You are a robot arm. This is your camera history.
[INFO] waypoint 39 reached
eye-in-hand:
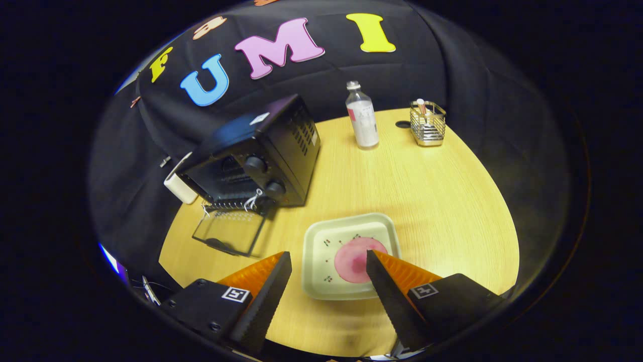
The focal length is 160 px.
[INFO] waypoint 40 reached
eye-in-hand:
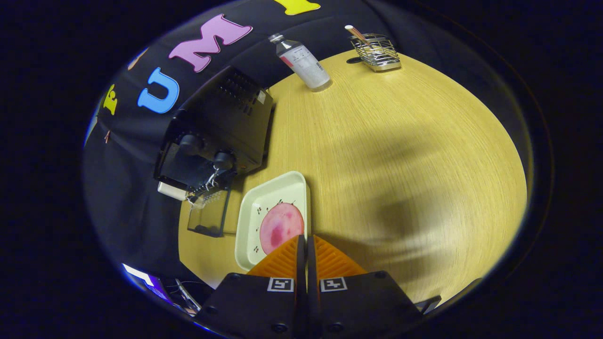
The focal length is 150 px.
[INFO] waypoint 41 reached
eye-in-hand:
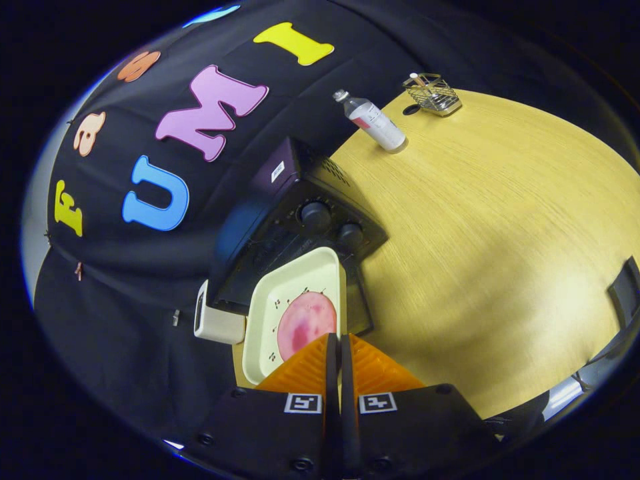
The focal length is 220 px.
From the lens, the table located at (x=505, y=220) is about 197 millimeters away.
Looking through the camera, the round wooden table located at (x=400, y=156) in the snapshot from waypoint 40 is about 151 millimeters away.
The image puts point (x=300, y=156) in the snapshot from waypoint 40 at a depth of 242 millimeters.
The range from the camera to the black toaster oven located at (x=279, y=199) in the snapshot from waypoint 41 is 244 millimeters.
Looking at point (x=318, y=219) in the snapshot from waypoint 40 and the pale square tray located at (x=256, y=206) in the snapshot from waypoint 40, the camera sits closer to point (x=318, y=219) in the snapshot from waypoint 40.
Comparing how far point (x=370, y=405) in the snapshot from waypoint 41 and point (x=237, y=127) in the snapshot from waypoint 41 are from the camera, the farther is point (x=237, y=127) in the snapshot from waypoint 41.
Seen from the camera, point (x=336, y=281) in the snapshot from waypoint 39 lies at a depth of 214 millimeters.
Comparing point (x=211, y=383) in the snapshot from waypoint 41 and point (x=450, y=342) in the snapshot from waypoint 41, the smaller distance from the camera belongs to point (x=450, y=342) in the snapshot from waypoint 41.
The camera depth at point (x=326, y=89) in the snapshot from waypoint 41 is 578 millimeters.
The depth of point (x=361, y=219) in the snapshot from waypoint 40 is 152 millimeters.
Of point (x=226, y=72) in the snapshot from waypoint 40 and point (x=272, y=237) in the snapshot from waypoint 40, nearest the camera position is point (x=272, y=237) in the snapshot from waypoint 40.
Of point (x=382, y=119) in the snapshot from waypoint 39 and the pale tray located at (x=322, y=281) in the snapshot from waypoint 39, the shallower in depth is the pale tray located at (x=322, y=281) in the snapshot from waypoint 39.
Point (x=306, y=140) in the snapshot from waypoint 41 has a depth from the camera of 696 millimeters.
